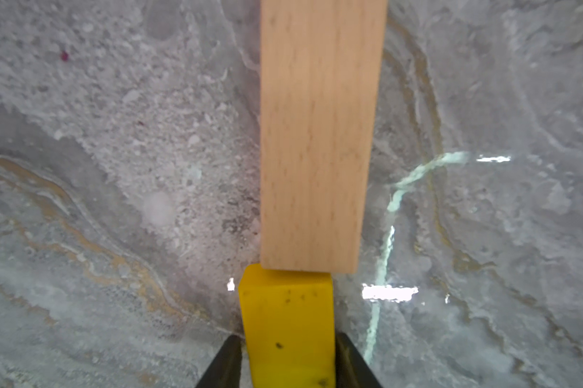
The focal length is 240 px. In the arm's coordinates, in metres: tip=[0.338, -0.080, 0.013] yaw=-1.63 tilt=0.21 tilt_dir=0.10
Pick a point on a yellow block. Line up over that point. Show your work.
Yellow block: pixel (289, 332)
Where the gripper would land: (288, 344)
Error right in the image ≈ 0.001 m
Error up in the image ≈ 0.017 m
Image right, in the arm's axes = (cos(yaw), sin(yaw)) = (cos(-1.63), sin(-1.63)) = (-0.059, -0.998)
Image up, in the arm's axes = (-sin(yaw), cos(yaw)) = (0.998, -0.059)
Move = error right · image right + error up · image up = 0.001 · (-0.059, -0.998) + 0.017 · (0.998, -0.059) = (0.017, -0.002) m
Goal = tip + move = (0.338, -0.080) + (0.017, -0.002) = (0.355, -0.082) m
Distance to move = √(0.017² + (-0.002)²) = 0.017 m
Lined up before the move (within 0.02 m)? 0.017 < 0.02, so yes
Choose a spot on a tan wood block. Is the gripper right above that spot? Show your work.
Tan wood block: pixel (314, 128)
Where the gripper would land: (288, 344)
Error right in the image ≈ 0.007 m
Error up in the image ≈ 0.077 m
Image right, in the arm's axes = (cos(yaw), sin(yaw)) = (cos(-1.63), sin(-1.63)) = (-0.059, -0.998)
Image up, in the arm's axes = (-sin(yaw), cos(yaw)) = (0.998, -0.059)
Move = error right · image right + error up · image up = 0.007 · (-0.059, -0.998) + 0.077 · (0.998, -0.059) = (0.076, -0.012) m
Goal = tip + move = (0.338, -0.080) + (0.076, -0.012) = (0.414, -0.092) m
Distance to move = √(0.076² + (-0.012)²) = 0.077 m
Lined up (within 0.02 m)? 0.077 ≥ 0.02, so no
